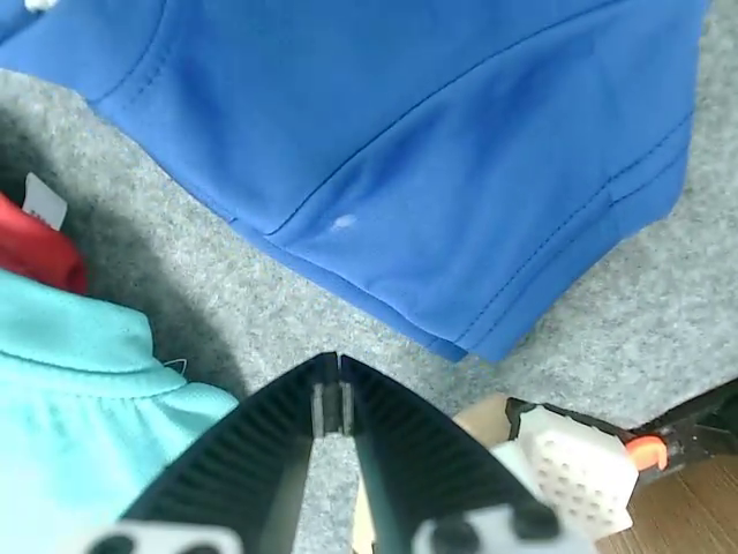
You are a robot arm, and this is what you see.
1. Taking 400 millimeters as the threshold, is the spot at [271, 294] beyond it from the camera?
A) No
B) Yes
A)
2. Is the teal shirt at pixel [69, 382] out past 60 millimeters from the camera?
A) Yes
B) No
A)
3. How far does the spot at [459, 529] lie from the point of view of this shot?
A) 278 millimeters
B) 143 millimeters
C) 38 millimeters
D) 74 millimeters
D)
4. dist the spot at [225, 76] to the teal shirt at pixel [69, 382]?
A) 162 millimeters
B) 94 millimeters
B)
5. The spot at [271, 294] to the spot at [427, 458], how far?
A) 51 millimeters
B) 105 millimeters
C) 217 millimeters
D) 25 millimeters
B)
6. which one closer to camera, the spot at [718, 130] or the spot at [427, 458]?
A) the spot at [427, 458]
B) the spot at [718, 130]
A)
